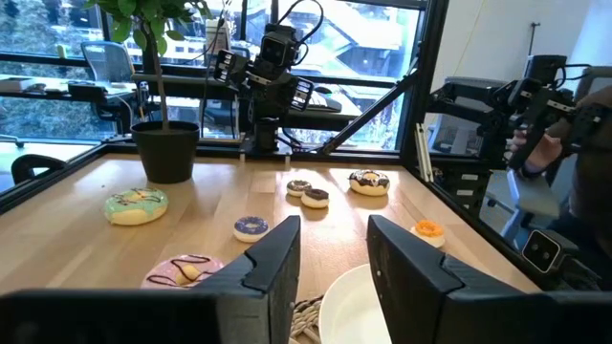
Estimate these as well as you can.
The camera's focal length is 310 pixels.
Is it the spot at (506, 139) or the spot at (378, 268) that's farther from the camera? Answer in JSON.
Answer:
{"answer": "spot at (506, 139)"}
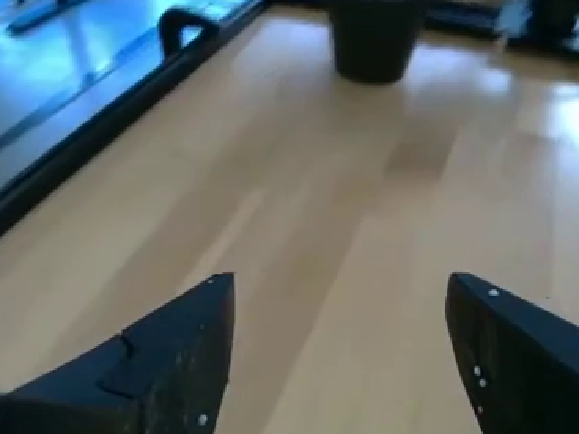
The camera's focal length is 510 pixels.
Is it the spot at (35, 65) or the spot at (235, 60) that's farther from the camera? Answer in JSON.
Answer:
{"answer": "spot at (35, 65)"}
